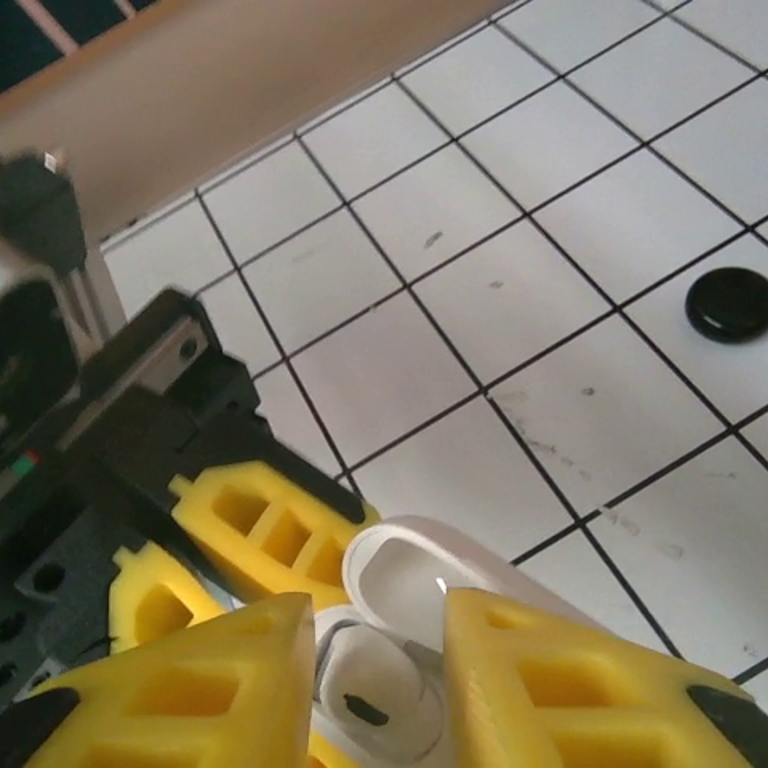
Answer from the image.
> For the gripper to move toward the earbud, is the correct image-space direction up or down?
Down
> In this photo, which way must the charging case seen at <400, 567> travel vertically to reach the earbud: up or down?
Down
